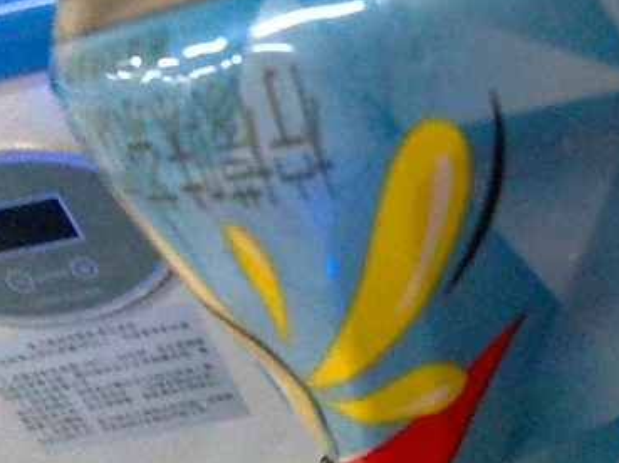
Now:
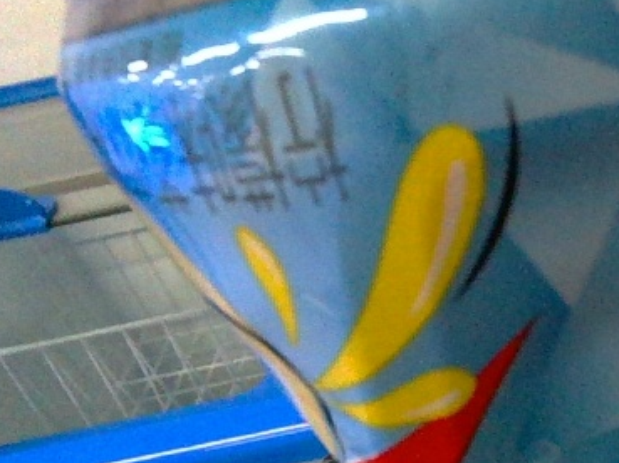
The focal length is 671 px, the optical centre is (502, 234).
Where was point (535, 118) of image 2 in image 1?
moved
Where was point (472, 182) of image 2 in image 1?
moved
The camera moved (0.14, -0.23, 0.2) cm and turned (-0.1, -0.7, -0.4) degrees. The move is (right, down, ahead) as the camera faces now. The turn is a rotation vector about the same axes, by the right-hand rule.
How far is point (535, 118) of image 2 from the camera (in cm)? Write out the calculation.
Same point in image 1: it moved, so can't triangulate
Depth by eye ≈ 5.2 cm
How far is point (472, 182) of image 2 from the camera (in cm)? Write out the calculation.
Same point in image 1: it moved, so can't triangulate
Depth by eye ≈ 5.3 cm
